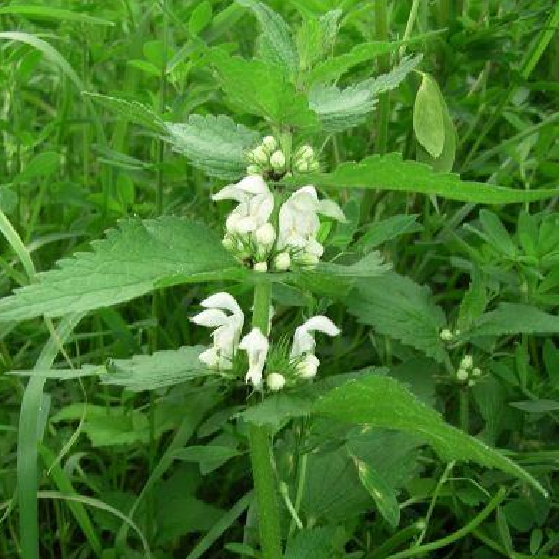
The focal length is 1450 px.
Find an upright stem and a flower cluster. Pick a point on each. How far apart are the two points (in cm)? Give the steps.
Upright stem: at (268, 499), depth ≈ 40.8 cm
Flower cluster: at (259, 345), depth ≈ 39.0 cm
Offset across the image ≈ 4.3 cm
Depth offset = 40.8 − 39.0 = 1.8 cm
Straight-line distance = √(offset across the image² + depth offset²) = √(4.3² + 1.8²) = 4.7 cm
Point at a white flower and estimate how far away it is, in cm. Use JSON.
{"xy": [222, 329], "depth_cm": 40.7}
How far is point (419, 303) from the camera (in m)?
0.481
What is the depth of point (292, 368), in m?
0.407
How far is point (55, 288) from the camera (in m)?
0.357
